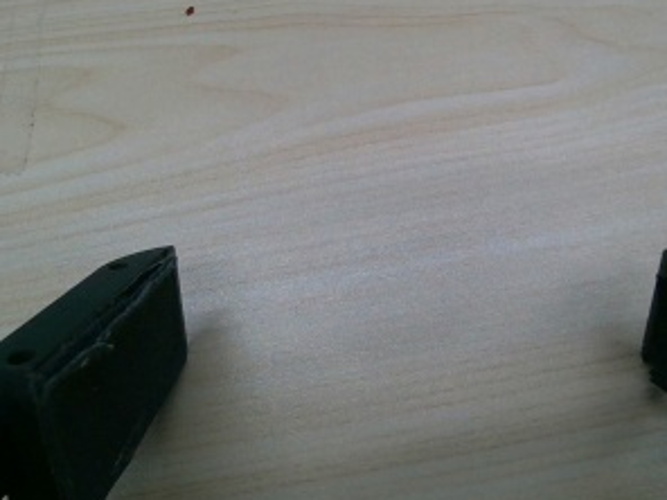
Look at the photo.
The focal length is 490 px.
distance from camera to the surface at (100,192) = 125 millimetres
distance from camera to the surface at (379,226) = 115 millimetres
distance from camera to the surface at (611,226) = 110 millimetres
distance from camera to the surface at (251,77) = 139 millimetres
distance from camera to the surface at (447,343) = 102 millimetres
